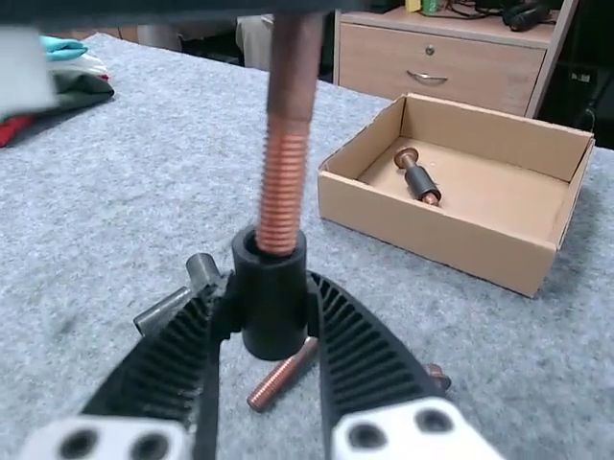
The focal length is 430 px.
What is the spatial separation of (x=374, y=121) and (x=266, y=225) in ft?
0.894

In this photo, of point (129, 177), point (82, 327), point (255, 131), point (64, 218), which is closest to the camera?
point (82, 327)

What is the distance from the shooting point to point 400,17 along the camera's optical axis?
103.3 centimetres

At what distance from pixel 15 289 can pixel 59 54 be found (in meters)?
0.295

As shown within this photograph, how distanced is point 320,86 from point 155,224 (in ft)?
0.894

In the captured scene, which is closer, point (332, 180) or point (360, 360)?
point (360, 360)

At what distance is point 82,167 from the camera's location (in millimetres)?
388

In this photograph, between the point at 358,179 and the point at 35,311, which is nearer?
the point at 35,311

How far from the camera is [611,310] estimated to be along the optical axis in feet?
0.824

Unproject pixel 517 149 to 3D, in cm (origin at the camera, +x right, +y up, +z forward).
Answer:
(17.4, 6.1, 35.4)

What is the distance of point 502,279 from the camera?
262 mm

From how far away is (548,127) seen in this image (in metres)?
0.334

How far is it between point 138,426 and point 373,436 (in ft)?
0.132

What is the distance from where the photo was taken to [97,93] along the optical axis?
0.483 m

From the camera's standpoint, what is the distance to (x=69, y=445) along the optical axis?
71mm

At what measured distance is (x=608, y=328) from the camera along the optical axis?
241mm

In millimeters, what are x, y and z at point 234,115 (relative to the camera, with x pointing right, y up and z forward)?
(-70, 114, 455)

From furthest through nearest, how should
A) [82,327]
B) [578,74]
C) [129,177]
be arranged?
[578,74] → [129,177] → [82,327]

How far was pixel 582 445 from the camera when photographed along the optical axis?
0.194 m

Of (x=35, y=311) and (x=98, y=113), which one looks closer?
(x=35, y=311)

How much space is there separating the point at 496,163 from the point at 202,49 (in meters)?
1.512

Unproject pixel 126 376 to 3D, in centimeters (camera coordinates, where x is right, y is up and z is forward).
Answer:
(-3.5, -3.0, 8.7)

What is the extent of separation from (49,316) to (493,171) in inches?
13.22
